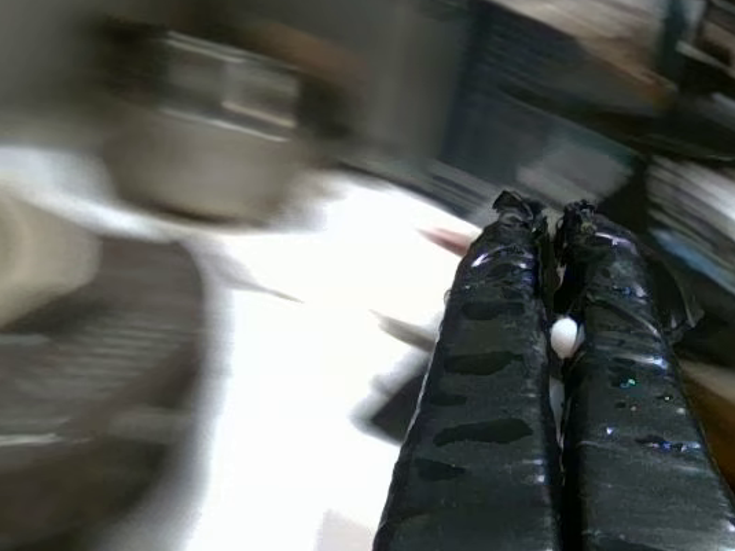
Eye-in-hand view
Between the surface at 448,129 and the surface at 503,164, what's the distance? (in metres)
Approximately 0.079 m.

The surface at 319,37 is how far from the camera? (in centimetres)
About 111.8 cm.

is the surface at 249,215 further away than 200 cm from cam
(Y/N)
N

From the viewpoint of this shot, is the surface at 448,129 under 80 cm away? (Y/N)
N

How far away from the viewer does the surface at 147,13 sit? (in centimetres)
Roughly 109.0 cm from the viewpoint.

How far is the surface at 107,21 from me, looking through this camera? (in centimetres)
Maybe 104.7 cm.

